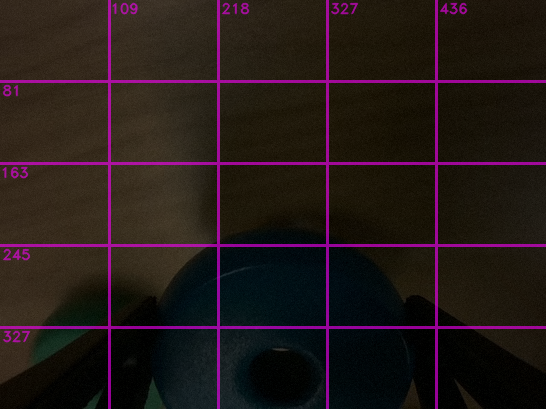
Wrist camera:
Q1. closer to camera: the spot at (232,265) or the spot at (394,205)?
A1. spot at (232,265)

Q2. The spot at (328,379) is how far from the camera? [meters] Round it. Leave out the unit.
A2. 0.08

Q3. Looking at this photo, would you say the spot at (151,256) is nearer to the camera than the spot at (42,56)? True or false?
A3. false

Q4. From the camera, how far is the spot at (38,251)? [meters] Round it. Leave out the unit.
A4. 0.12

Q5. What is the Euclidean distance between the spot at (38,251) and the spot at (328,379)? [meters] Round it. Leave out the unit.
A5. 0.11

